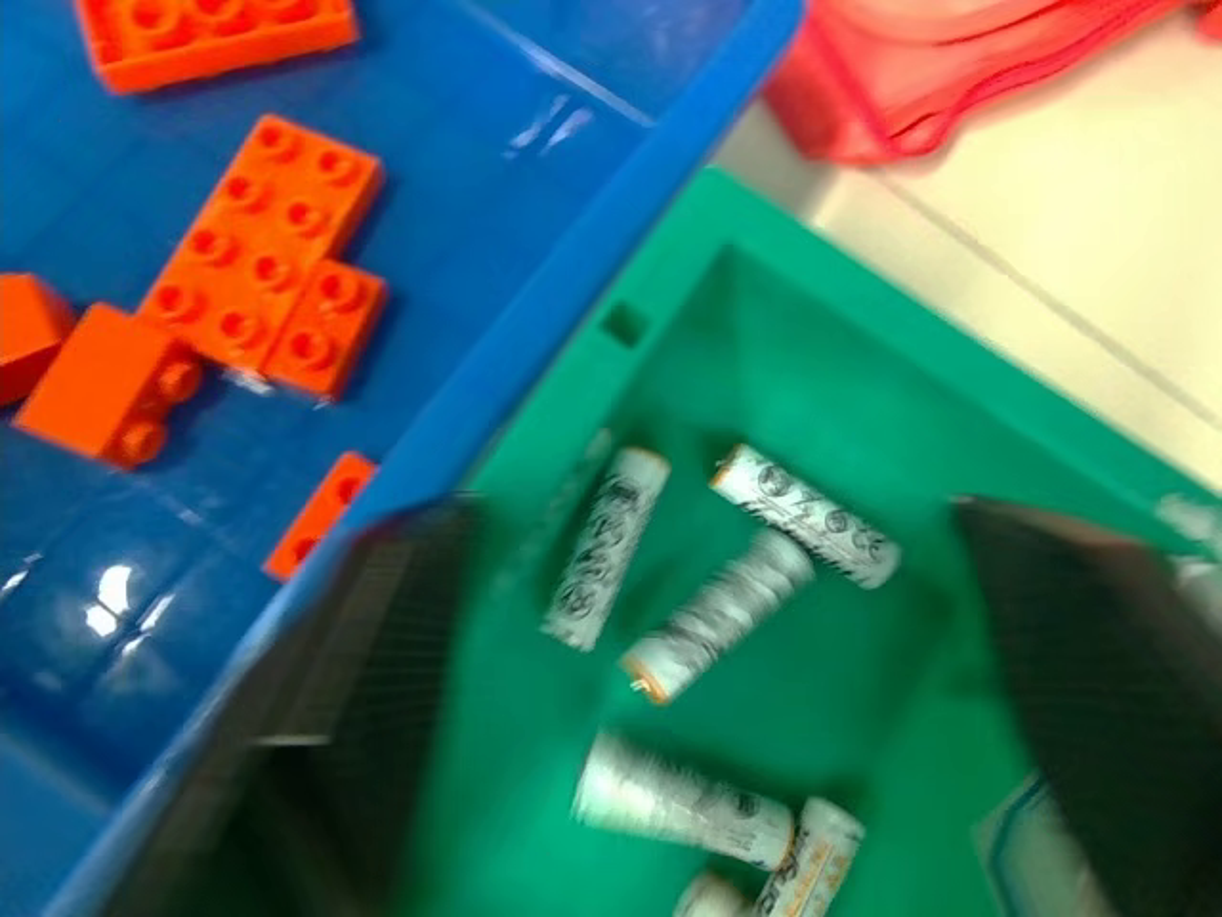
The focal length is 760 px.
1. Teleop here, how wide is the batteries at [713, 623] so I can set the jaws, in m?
0.014 m.
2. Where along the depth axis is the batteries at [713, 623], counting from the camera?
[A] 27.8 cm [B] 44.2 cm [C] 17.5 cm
C
